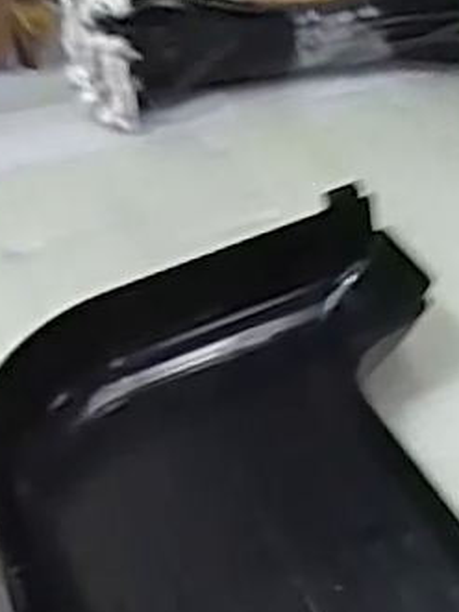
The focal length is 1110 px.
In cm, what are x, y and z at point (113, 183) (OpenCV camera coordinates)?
(-5.6, -5.9, 54.4)

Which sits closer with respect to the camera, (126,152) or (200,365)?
(200,365)

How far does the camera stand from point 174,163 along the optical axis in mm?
572

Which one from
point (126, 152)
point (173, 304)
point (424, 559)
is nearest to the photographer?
point (424, 559)

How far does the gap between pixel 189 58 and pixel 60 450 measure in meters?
0.276

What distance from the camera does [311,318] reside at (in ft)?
1.493

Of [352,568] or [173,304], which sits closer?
[352,568]

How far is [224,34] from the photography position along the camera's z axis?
61.4cm

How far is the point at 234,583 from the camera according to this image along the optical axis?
0.371 m

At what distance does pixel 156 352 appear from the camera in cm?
43.7

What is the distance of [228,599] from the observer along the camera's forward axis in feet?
1.205

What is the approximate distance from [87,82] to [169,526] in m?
0.294

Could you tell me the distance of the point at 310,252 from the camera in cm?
45.3

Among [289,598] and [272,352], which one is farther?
[272,352]

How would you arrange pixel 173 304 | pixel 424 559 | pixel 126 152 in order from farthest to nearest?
pixel 126 152 > pixel 173 304 > pixel 424 559

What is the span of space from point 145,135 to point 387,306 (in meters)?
0.190

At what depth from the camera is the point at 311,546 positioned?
1.227 ft

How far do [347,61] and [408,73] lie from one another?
0.037 m

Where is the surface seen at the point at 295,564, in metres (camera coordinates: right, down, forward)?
(0.022, 0.087, 0.371)

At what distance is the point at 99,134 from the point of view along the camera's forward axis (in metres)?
0.588

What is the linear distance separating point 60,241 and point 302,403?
0.488 ft

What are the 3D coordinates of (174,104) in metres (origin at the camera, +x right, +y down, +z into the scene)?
(-0.029, -0.109, 0.609)

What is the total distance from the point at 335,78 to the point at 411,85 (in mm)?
44
